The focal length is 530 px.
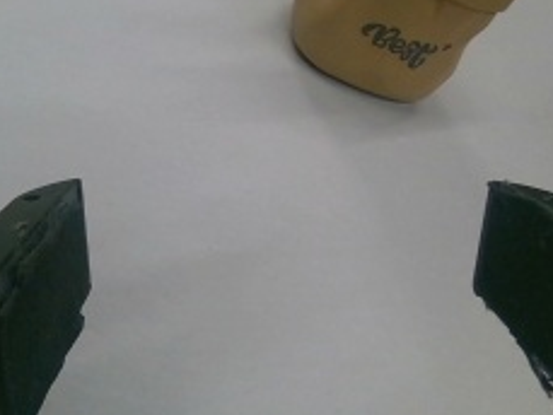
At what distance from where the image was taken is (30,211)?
8.0 cm

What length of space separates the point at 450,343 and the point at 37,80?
0.579 feet

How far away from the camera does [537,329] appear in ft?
0.29

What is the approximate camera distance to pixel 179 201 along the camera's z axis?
0.18 m

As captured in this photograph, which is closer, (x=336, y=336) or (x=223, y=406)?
(x=223, y=406)

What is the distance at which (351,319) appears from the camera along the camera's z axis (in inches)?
7.19

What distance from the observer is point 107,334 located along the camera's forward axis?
0.470 feet

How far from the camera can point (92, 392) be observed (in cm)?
13.3

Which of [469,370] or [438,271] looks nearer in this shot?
[469,370]

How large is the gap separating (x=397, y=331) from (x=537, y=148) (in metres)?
0.17

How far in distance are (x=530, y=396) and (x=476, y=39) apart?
0.779 feet

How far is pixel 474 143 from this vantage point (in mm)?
278

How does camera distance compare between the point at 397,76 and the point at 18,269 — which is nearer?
the point at 18,269

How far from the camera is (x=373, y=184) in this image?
22.6 cm

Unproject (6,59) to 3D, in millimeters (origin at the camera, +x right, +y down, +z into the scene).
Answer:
(-98, -54, 180)

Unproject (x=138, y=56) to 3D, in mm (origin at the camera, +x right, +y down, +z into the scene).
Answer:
(-57, -62, 210)

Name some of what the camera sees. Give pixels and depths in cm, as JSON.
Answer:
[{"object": "pouch", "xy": [414, 8], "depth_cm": 22.0}]
